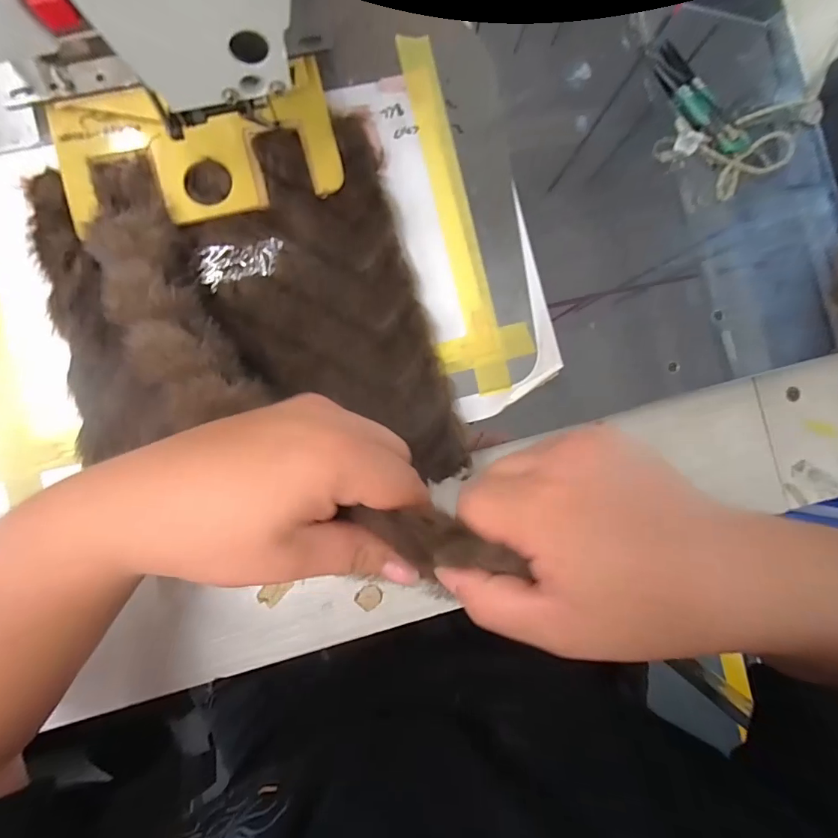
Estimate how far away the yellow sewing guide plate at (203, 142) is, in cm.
28.4
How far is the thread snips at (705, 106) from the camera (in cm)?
32.4
